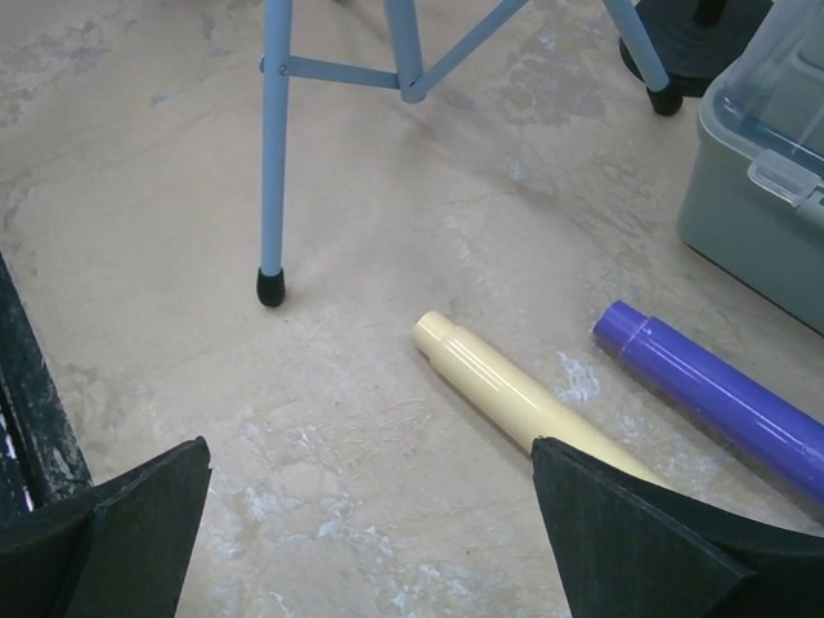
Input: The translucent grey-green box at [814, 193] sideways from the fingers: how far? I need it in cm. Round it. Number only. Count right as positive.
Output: 19
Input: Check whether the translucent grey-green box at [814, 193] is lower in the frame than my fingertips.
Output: No
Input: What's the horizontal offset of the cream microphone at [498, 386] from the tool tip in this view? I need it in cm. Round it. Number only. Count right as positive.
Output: 7
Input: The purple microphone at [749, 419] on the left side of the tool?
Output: No
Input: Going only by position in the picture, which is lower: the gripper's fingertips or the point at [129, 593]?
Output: The point at [129, 593]
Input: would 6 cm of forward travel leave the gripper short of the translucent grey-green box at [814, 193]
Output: Yes
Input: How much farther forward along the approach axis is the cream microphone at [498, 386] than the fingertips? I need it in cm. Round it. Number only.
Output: 12
